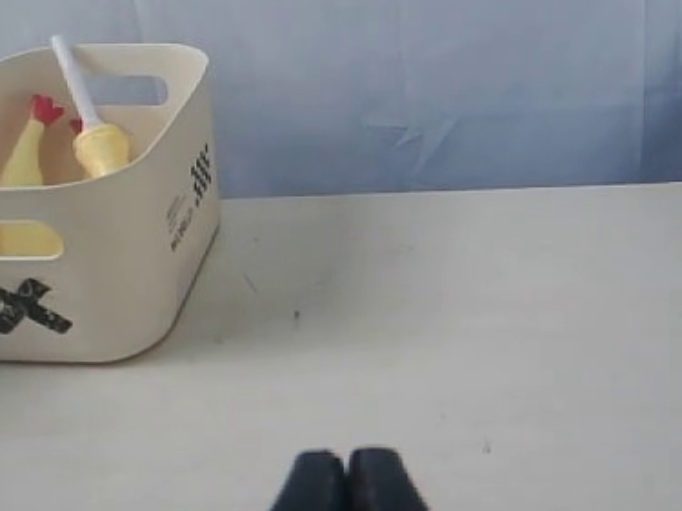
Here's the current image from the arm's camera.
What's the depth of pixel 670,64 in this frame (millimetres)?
About 839 mm
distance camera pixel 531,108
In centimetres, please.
About 87.9 cm
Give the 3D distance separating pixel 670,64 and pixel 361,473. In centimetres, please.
About 81.6 cm
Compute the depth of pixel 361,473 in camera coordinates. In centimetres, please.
About 10.9 cm
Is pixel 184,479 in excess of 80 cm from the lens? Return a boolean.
False
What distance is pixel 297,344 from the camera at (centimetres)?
About 62.0 cm
